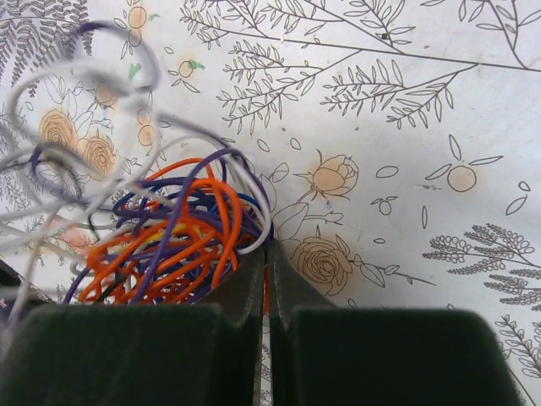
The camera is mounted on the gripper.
Question: What's the distance to the spot at pixel (445,296) from the camera position? Tell me briefly.
Answer: Measured from the camera, the spot at pixel (445,296) is 12.4 centimetres away.

Question: What's the distance to the spot at pixel (520,207) from the camera position? Tell me briefly.
Answer: Measured from the camera, the spot at pixel (520,207) is 11.1 centimetres away.

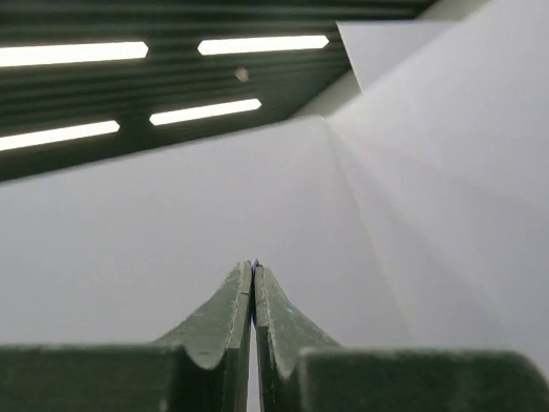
Question: What's the distance to the spot at pixel (227,122) from the camera position? Tell me briefly.
Answer: Measured from the camera, the spot at pixel (227,122) is 403.2 centimetres away.

Question: What's the distance to the spot at pixel (375,245) from the camera position? Tell me briefly.
Answer: Measured from the camera, the spot at pixel (375,245) is 103.7 centimetres away.

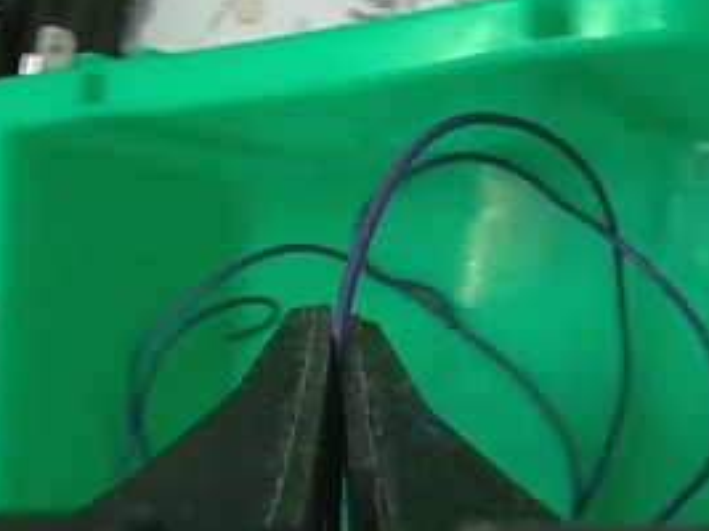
Question: What's the distance to the spot at pixel (288,258) from the camera position? Tell me briefly.
Answer: Measured from the camera, the spot at pixel (288,258) is 26.0 centimetres away.

Question: What's the distance to the spot at pixel (211,309) from the camera position? Tell me briefly.
Answer: Measured from the camera, the spot at pixel (211,309) is 25.7 centimetres away.

